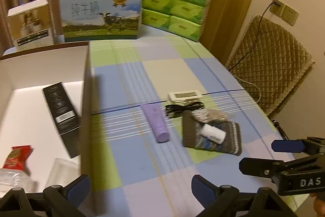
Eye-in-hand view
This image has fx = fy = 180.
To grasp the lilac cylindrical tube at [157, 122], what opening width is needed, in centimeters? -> 3.4 centimeters.
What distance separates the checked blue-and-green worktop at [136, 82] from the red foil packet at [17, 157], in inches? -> 13.3 inches.
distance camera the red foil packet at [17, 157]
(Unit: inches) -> 10.6 inches.
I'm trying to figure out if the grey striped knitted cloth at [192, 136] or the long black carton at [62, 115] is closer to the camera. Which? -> The long black carton.
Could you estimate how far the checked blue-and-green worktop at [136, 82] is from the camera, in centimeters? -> 46.0 centimeters.
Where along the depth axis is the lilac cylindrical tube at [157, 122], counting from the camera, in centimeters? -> 36.0 centimeters.
